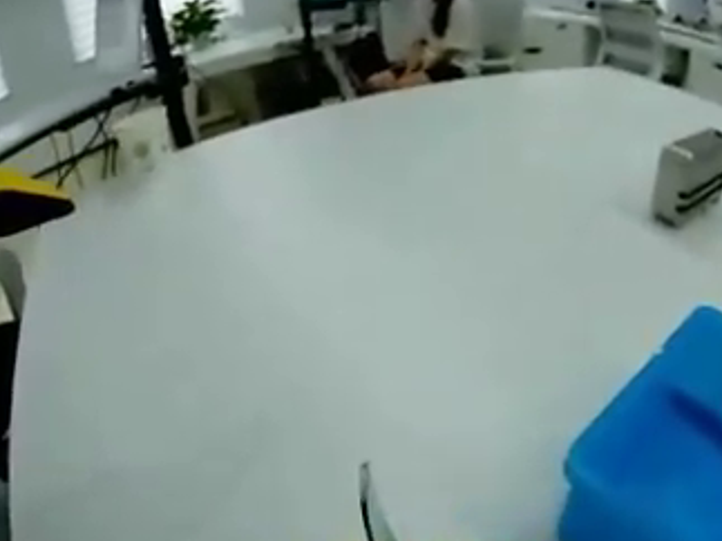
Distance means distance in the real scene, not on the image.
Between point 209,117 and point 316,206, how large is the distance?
10.517 feet

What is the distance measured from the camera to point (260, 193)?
17.68 inches

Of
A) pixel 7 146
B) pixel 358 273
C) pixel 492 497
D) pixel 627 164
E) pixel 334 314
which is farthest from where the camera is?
pixel 7 146

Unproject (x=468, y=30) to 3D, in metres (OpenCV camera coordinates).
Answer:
(0.452, -1.066, 1.853)

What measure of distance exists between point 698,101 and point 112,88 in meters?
1.00

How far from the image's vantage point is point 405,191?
41.7 cm

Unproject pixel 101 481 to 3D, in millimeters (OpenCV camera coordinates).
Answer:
(-132, 102, 195)

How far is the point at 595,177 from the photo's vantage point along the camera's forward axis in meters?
0.42

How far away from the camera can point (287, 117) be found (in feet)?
2.22

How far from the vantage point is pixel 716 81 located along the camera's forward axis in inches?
70.09

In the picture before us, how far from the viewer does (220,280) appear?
33.1cm

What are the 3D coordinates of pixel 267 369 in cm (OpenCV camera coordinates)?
(-5.2, 5.4, 25.1)

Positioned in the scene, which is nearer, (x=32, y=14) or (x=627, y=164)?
(x=627, y=164)

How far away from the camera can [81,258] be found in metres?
0.40

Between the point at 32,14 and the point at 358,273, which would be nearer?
the point at 358,273

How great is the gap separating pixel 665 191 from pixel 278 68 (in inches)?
94.55

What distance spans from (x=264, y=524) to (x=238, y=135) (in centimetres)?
56.8

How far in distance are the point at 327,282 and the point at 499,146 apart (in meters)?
0.29

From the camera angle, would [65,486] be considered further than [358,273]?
No

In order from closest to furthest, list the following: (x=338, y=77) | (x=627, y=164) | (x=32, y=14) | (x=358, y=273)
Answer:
(x=358, y=273) < (x=627, y=164) < (x=338, y=77) < (x=32, y=14)

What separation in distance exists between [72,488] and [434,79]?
2.09 m

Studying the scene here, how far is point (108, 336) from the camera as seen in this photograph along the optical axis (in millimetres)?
292

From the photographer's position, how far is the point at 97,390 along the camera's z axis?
250 mm
